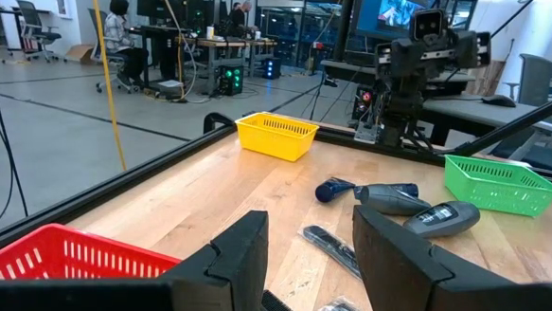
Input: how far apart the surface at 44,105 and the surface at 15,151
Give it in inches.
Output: Approximately 47.2 inches
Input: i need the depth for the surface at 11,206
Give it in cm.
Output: Approximately 155.0 centimetres
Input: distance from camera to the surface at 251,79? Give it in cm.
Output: Approximately 550.8 centimetres
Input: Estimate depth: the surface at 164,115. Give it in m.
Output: Approximately 3.190 metres
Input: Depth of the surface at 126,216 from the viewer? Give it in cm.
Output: Approximately 39.1 centimetres
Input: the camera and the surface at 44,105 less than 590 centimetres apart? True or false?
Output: True
